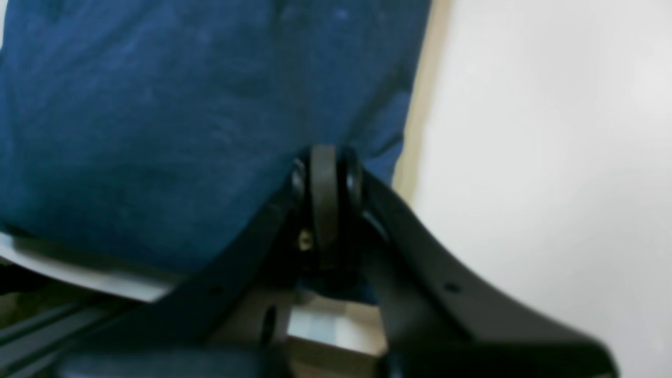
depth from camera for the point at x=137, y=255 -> roughly 13.2 cm
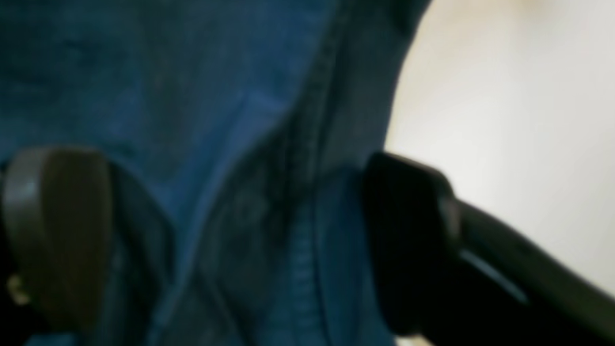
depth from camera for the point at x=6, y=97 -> roughly 8.4 cm
